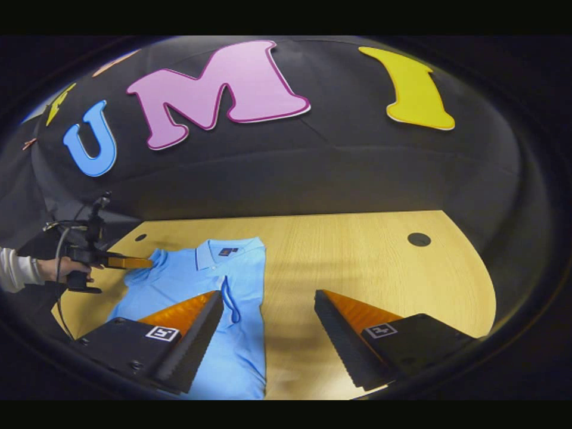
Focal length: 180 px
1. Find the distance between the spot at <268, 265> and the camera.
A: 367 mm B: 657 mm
A
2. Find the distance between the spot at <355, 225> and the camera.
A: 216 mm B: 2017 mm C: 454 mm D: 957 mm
C
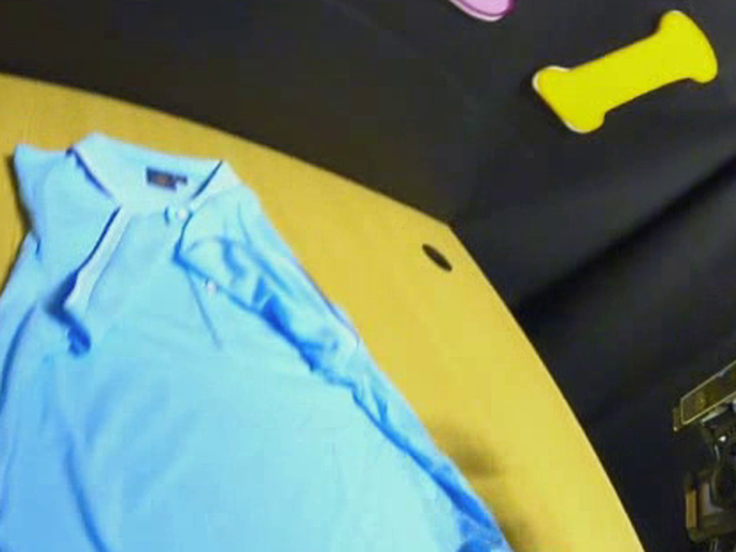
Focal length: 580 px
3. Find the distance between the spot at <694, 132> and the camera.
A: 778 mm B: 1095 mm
A
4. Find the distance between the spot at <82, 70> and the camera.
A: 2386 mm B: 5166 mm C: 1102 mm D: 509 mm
D
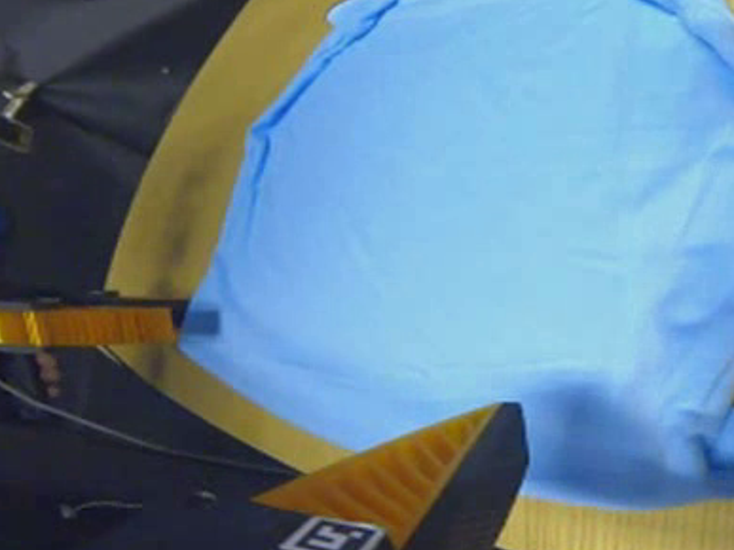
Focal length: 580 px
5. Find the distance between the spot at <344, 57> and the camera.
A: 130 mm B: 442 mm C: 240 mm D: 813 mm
B
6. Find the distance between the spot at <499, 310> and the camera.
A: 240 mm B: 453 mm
A
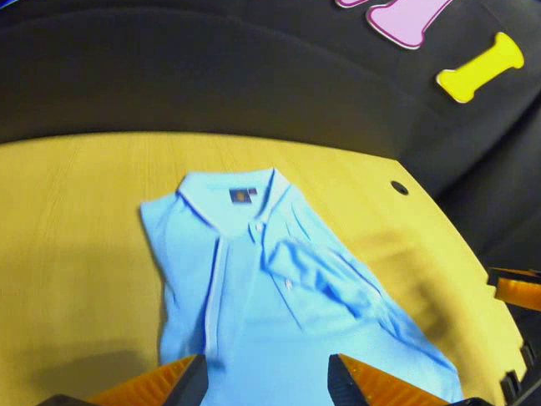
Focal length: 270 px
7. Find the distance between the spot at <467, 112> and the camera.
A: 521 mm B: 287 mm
A
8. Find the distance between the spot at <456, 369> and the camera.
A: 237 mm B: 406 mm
A
